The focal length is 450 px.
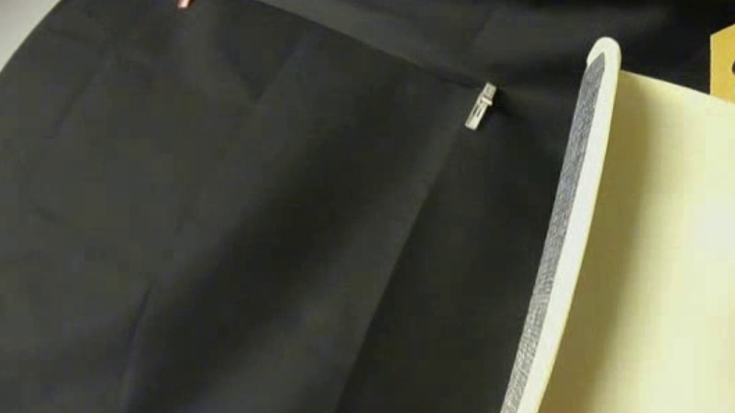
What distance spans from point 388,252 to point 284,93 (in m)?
0.389

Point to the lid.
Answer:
[554,266]

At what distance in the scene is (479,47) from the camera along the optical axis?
79.6 centimetres

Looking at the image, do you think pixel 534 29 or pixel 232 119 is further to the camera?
pixel 232 119

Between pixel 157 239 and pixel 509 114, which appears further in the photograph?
pixel 509 114

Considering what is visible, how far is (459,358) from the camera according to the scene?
0.725 metres

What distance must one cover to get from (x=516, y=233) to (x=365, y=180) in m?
0.292

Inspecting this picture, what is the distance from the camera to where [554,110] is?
81.1 cm

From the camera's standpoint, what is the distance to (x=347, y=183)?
2.590ft

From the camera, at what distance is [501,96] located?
2.758ft

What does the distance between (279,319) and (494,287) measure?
376 mm

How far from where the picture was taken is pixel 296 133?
80.6 centimetres

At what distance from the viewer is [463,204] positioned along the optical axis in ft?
2.612

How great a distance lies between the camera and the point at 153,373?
26.95 inches

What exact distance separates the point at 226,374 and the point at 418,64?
72.9 centimetres

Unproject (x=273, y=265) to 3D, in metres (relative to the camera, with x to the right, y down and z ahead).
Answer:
(-0.159, 0.107, 0.747)

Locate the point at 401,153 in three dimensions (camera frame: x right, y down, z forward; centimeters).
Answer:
(5.8, -11.0, 81.1)
